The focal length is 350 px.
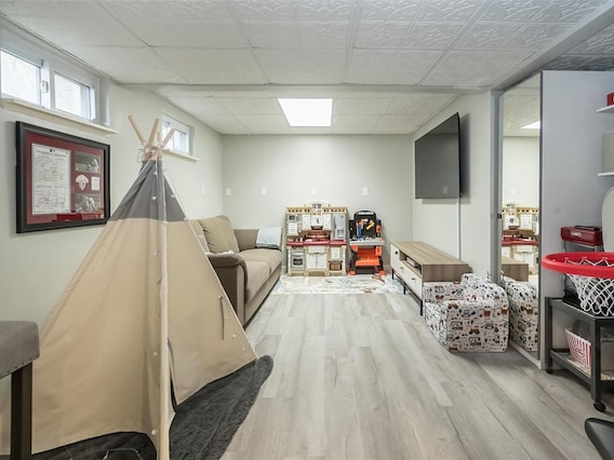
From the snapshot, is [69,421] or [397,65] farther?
[397,65]

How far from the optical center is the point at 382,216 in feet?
20.3

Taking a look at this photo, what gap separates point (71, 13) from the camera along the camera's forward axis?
6.49 ft

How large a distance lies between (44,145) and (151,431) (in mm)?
1877

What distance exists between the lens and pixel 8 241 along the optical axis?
2043mm

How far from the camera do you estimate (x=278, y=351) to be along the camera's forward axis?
9.62 ft

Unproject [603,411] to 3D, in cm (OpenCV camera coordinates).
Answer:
(173, 106, 203)

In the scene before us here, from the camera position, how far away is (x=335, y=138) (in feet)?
20.1

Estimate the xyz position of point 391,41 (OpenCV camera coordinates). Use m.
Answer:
(0.57, -1.26, 2.33)

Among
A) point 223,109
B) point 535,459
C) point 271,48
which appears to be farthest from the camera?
point 223,109

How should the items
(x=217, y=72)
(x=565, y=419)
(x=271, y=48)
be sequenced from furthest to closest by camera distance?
(x=217, y=72) > (x=271, y=48) > (x=565, y=419)

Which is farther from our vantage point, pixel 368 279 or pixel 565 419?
pixel 368 279

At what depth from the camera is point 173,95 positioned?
147 inches

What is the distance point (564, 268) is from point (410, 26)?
168 centimetres

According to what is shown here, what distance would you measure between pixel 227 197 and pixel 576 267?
5263 millimetres

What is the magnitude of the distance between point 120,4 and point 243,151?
425cm

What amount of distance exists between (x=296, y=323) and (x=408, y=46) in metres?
2.65

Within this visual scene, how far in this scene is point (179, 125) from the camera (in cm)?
461

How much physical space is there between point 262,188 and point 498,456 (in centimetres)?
516

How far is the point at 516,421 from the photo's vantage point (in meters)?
1.95

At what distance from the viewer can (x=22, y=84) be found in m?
2.26

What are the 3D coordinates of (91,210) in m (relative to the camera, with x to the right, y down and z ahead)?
(-1.68, -0.16, 2.72)
